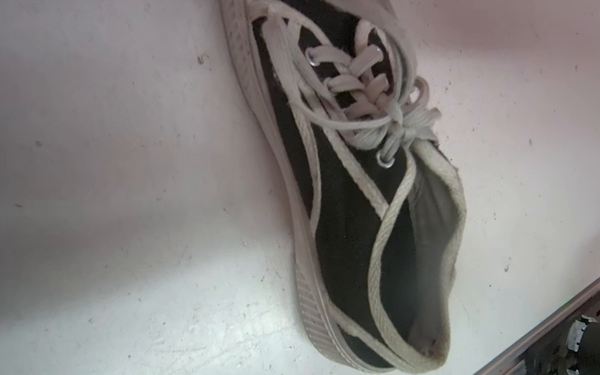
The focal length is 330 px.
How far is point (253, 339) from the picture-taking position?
0.613 feet

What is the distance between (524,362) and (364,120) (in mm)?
323

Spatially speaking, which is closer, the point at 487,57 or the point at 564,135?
the point at 487,57

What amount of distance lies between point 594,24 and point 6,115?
1.795 feet

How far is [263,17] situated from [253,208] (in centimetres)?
8.9

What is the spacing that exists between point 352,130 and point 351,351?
10.5 centimetres

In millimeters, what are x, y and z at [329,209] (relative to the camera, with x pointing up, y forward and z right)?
(-11, 165, 16)

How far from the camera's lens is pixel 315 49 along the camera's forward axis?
0.167 meters

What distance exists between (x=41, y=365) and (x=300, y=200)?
131mm

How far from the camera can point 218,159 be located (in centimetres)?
18.2

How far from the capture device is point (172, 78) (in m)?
0.173

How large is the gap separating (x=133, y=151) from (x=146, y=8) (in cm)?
6.2

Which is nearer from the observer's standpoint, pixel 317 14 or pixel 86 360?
pixel 86 360

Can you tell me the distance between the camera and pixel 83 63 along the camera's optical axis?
0.518 ft

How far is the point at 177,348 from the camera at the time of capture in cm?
16.9

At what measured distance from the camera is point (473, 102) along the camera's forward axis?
27.8 cm

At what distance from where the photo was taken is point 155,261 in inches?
6.57

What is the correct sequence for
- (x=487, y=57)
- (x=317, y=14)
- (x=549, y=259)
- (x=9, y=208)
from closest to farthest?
(x=9, y=208) → (x=317, y=14) → (x=487, y=57) → (x=549, y=259)

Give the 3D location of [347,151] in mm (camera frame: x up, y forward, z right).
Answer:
(15, 158, 23)

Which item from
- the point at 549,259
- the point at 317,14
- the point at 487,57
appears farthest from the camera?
the point at 549,259

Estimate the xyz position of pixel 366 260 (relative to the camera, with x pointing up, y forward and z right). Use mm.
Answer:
(-34, 157, 33)

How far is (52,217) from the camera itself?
0.495ft

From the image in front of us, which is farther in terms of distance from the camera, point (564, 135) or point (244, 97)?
point (564, 135)
